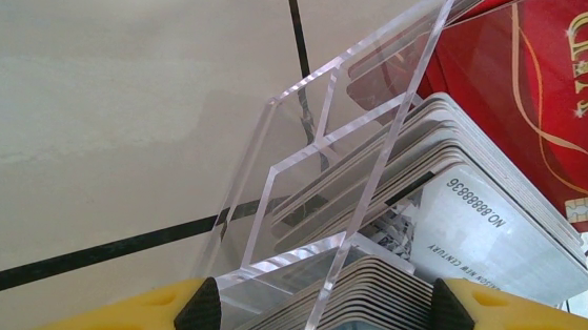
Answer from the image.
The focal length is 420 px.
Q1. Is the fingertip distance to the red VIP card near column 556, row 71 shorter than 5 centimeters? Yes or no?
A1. No

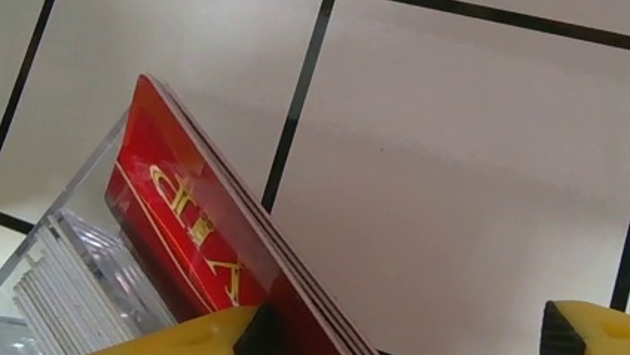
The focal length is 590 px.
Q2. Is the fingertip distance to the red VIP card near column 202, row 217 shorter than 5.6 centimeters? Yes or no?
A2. Yes

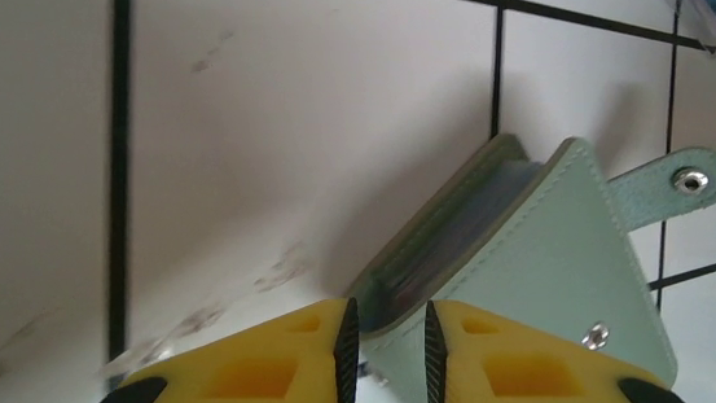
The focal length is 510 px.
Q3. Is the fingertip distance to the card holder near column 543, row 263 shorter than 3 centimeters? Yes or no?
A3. No

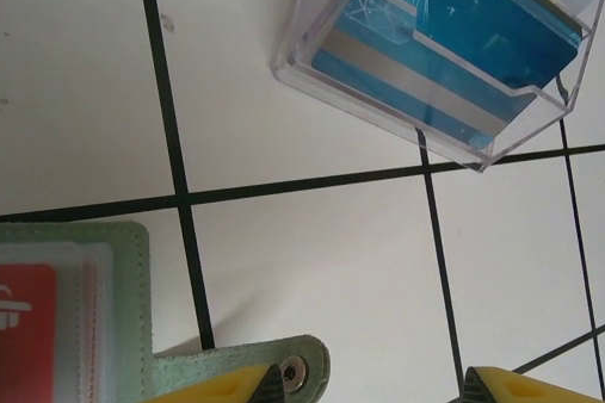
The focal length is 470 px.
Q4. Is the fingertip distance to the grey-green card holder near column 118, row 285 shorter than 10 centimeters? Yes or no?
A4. Yes

